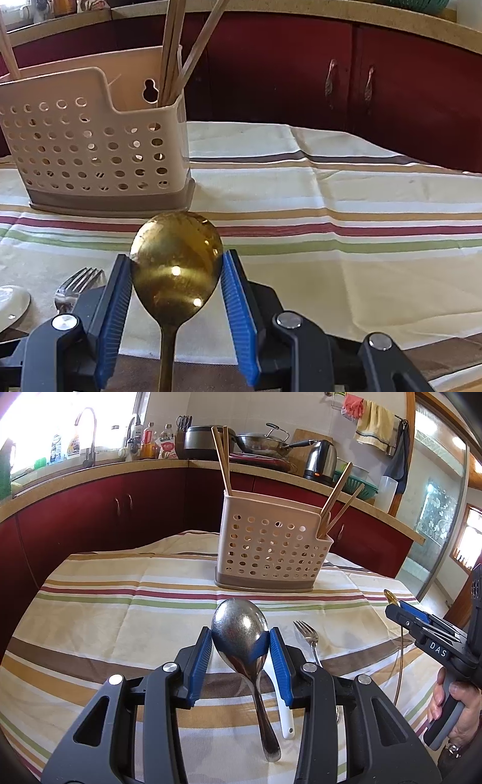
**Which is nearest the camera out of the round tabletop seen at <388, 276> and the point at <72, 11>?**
the round tabletop seen at <388, 276>

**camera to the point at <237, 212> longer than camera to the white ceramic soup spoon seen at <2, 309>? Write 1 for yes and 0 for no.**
1

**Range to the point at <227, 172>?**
approx. 350 millimetres

